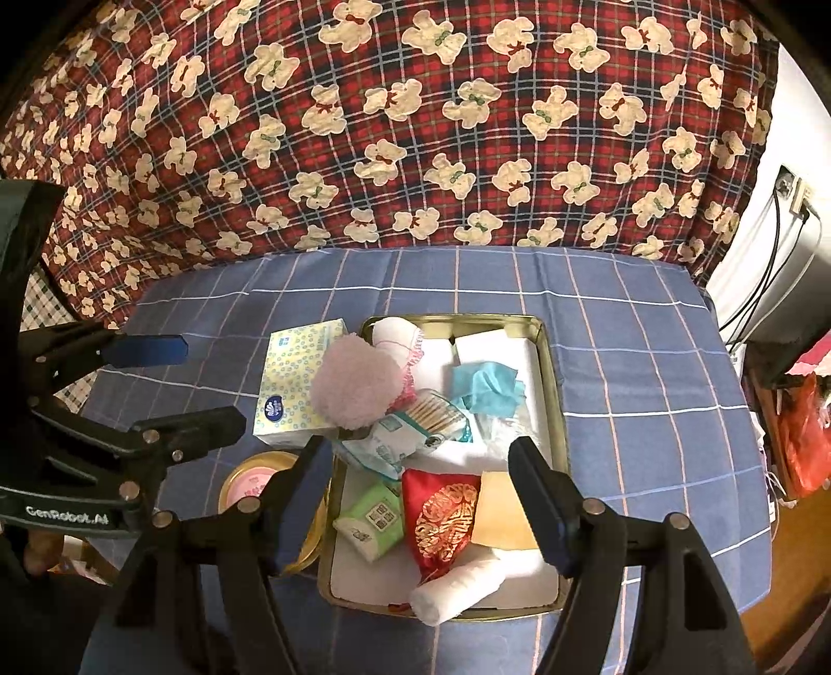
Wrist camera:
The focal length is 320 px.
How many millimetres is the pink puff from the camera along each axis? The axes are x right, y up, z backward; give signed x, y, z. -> [-50, -21, -253]
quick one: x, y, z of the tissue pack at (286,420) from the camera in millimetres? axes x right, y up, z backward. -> [-123, -59, -275]
